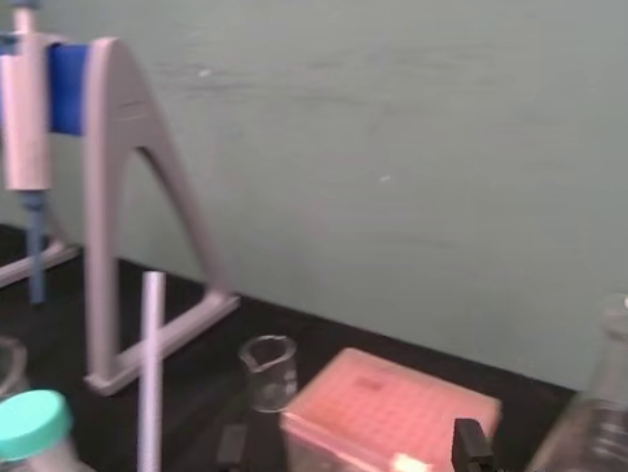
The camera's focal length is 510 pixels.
Say the depth of point (523,60). No need to be exact. Reply in plain English.
Somewhere near 57 cm.
Quick one: depth of point (462,326)? No need to be exact. Reply in plain English.
It's about 74 cm away.
Give me the range from the camera to point (18,455). No need to be exact. Reply in plain English.
The camera is 23 cm from point (18,455).
depth of point (29,453)
No need to be exact. Reply in plain English.
That's 23 cm.
